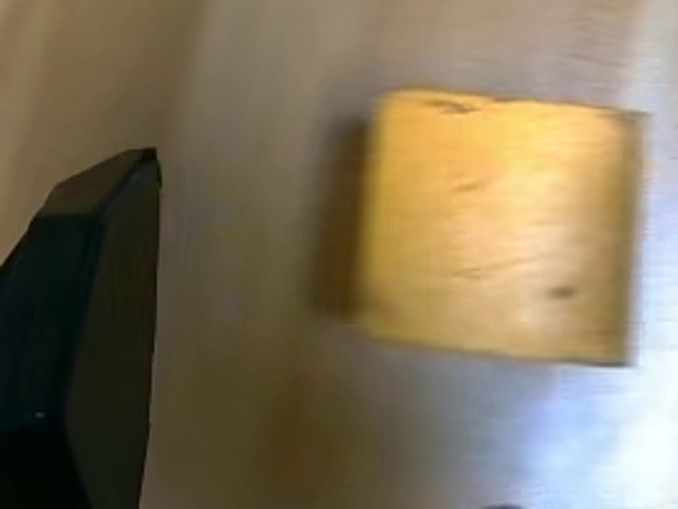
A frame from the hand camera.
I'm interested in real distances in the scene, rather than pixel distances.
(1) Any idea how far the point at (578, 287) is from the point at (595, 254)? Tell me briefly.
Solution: It comes to 6 mm.
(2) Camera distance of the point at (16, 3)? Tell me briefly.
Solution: The camera is 192 mm from the point at (16, 3).
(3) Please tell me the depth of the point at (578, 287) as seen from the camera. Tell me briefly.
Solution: Roughly 149 mm.
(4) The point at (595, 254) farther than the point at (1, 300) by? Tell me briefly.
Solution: 62 mm, approximately.
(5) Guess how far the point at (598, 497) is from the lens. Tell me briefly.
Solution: It's 184 mm away.
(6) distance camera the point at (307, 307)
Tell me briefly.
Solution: Around 187 mm.
